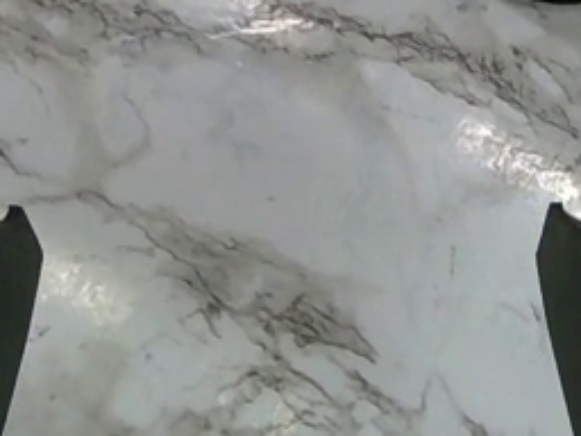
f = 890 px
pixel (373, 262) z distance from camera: 14 in
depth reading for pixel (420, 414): 14 in
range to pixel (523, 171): 14 in
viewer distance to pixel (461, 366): 14 in
